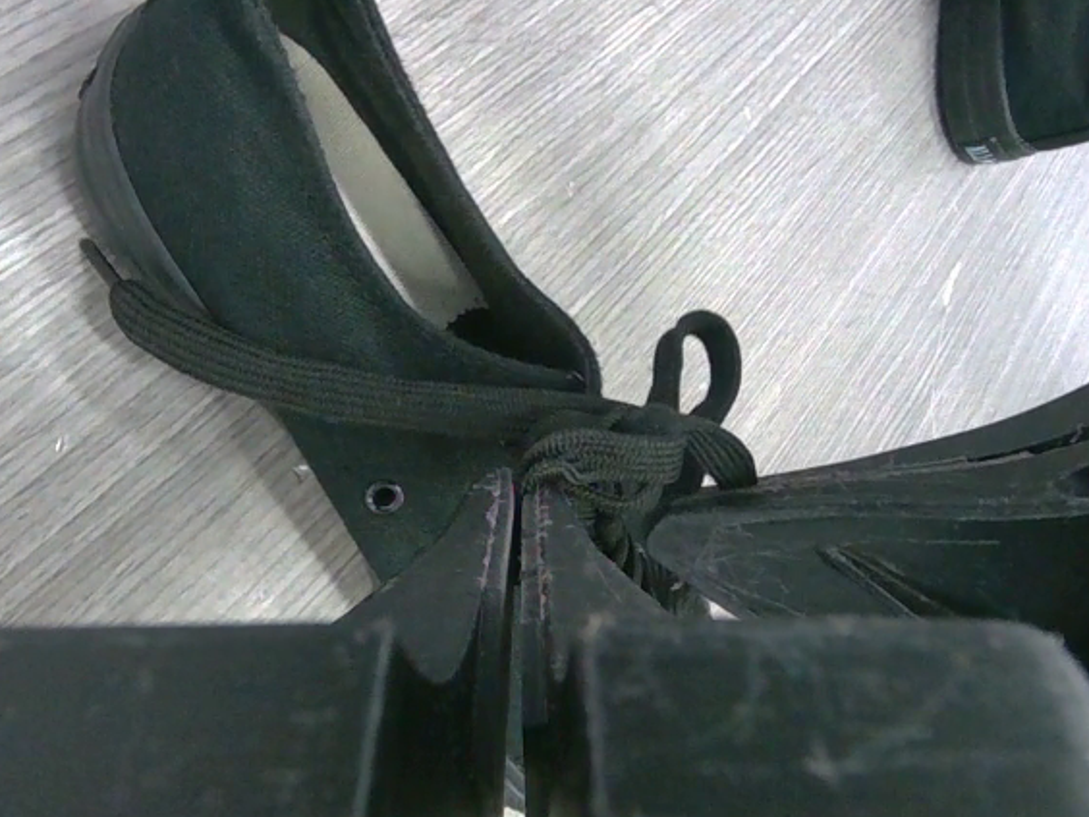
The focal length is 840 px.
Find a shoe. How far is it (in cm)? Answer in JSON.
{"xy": [319, 284], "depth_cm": 15.3}
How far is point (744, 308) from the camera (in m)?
0.308
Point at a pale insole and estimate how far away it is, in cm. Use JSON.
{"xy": [410, 250], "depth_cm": 18.5}
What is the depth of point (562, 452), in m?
0.151
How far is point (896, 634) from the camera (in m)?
0.034
